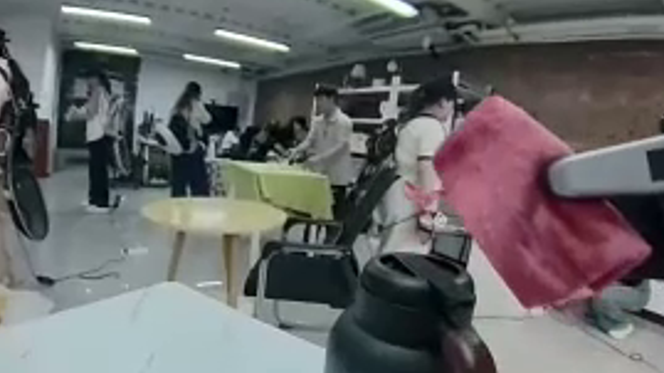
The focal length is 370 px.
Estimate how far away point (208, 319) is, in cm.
57.5
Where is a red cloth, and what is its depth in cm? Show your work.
Position in the image: (551, 250)
Endpoints: (463, 125), (597, 290)
Apparent span = √((597 - 463)² + (290 - 125)²) = 213 px
True span ≈ 14.7 cm
Distance = focal length × true span / apparent span = 370 × 14.7 / 213 = 25.5 cm
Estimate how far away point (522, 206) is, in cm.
23.9
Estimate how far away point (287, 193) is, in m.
2.751
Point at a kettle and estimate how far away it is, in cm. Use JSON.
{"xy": [403, 349], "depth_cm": 26.0}
